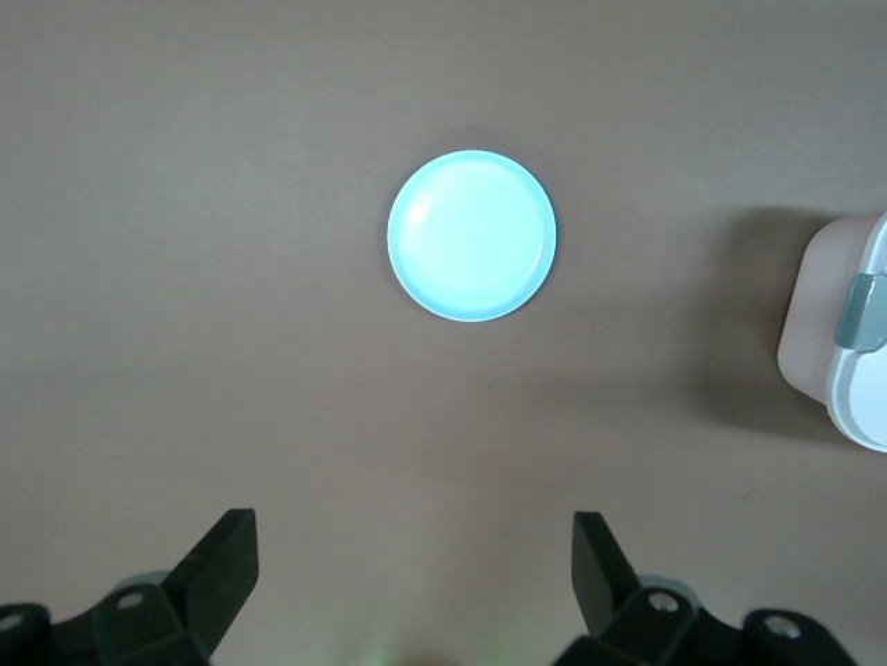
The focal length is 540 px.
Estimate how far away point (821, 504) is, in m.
0.648
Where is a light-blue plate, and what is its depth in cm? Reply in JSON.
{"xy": [473, 235], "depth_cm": 60.2}
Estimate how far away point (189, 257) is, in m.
0.627
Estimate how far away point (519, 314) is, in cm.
62.3
